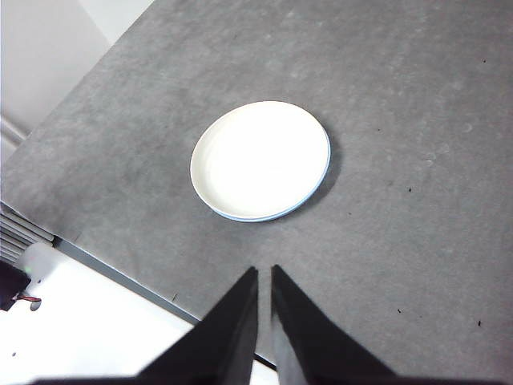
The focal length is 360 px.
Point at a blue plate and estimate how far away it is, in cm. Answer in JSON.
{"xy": [325, 164], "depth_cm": 48.4}
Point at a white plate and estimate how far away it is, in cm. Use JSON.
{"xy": [258, 159], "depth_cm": 53.7}
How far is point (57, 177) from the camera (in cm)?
66.8
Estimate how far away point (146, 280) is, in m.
0.496
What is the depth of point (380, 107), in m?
0.529
